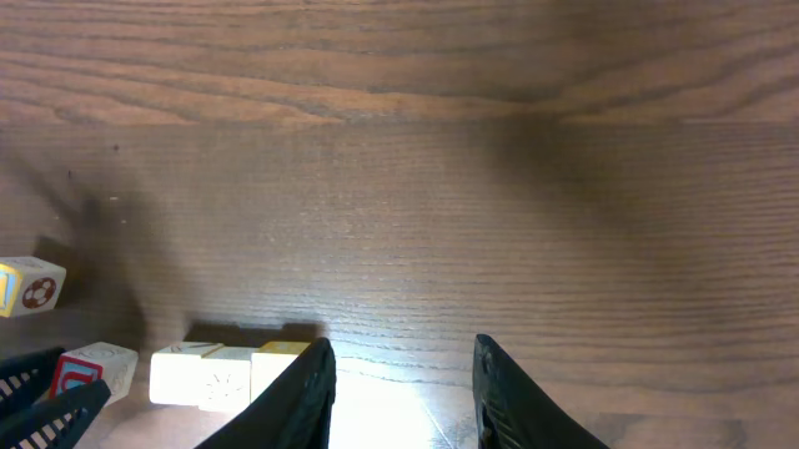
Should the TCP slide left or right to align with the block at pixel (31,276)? Left.
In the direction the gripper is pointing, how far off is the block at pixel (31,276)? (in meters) 0.142 m.
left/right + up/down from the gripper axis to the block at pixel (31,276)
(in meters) Left: 0.230 m; down: 0.064 m.
